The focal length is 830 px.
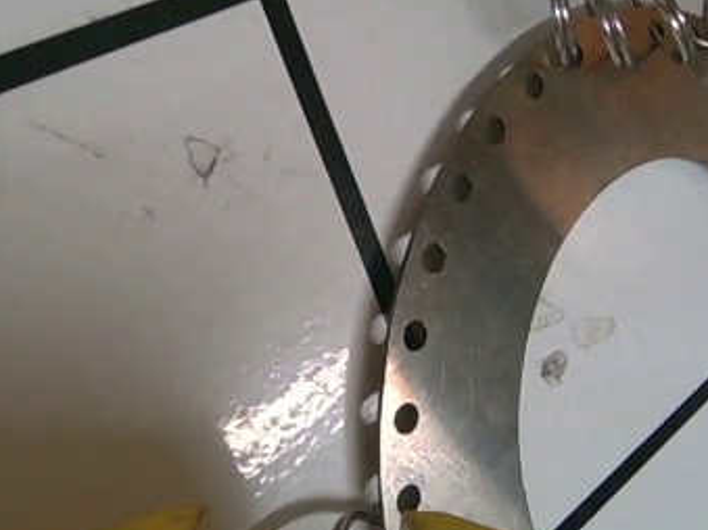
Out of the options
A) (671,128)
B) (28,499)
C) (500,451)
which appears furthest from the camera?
(671,128)

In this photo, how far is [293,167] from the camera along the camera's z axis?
0.359 feet

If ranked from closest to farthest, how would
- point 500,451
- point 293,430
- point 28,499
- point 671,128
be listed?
point 28,499 → point 293,430 → point 500,451 → point 671,128

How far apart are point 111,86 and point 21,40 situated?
0.44 inches

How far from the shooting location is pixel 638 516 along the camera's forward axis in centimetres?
15.4

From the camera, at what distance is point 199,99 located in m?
0.101

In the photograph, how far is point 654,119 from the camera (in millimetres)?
153

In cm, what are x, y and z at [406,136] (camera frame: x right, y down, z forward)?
(0.7, -1.9, 12.1)

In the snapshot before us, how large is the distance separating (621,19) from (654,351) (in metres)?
0.060

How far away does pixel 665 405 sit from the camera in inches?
6.24

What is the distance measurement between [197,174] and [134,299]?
0.68 inches

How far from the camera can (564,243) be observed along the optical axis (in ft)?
0.465

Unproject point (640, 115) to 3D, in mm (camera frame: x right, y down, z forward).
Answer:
(51, -27, 150)

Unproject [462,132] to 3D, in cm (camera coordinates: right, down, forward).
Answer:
(1.6, -2.0, 12.4)

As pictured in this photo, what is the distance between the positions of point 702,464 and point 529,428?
0.166ft

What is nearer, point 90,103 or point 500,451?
point 90,103

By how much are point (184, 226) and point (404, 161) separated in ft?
0.118

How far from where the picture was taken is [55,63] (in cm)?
9.0

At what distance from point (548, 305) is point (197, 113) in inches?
2.71

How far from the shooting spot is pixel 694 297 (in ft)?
0.536

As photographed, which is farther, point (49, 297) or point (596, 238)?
point (596, 238)

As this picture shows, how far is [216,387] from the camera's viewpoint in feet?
0.338
